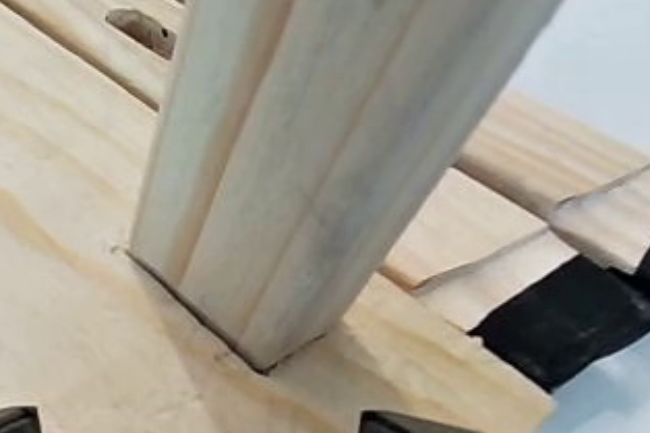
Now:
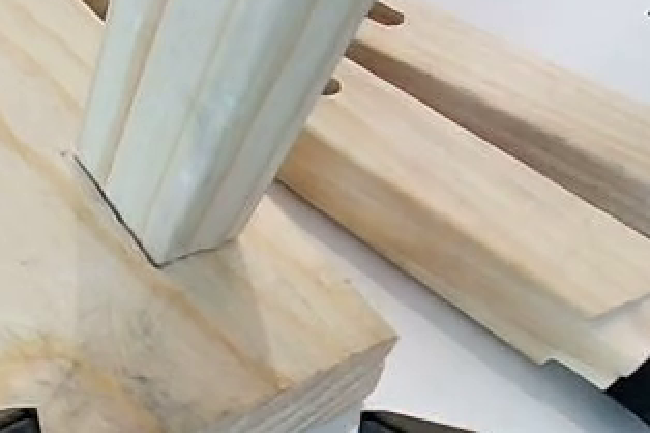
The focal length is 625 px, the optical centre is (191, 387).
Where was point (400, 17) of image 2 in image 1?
out of view
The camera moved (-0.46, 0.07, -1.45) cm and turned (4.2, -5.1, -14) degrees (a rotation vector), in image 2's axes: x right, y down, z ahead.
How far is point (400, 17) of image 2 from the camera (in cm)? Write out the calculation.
In image 1: out of view, so can't triangulate
Depth: about 19.9 cm
